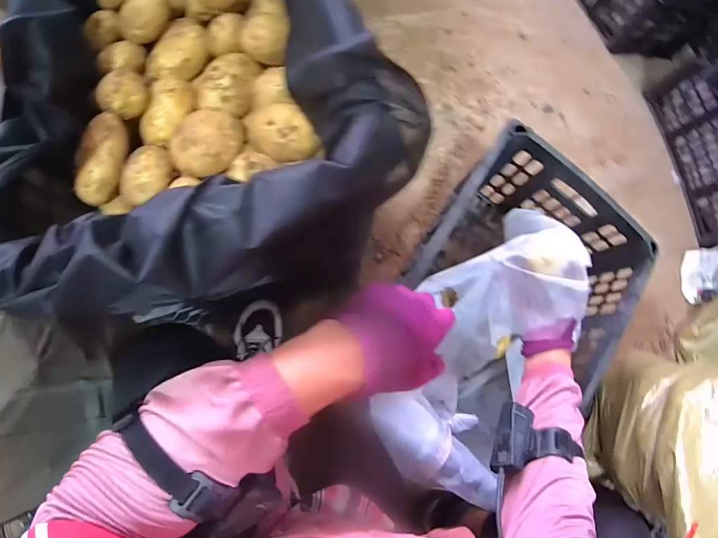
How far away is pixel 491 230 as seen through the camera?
836mm

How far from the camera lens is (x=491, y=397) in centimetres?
77.1

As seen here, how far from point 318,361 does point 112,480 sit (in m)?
0.162

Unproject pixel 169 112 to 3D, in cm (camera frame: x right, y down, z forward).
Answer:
(-22.2, -19.1, 44.6)

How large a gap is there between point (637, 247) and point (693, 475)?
374 mm

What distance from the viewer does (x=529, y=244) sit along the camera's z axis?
0.513m

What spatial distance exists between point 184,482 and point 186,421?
43 millimetres

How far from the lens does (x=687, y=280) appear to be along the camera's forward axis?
86.8 cm

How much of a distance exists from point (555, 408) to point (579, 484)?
0.092 meters

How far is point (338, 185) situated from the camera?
25.6cm

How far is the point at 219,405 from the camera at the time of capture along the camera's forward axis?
0.810 ft

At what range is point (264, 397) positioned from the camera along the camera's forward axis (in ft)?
0.837

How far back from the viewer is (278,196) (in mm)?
257

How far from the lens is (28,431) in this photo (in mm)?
306

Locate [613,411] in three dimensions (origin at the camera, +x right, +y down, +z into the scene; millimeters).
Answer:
(505, 266, 692)

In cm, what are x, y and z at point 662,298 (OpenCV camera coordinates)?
(75.9, 5.1, 86.3)
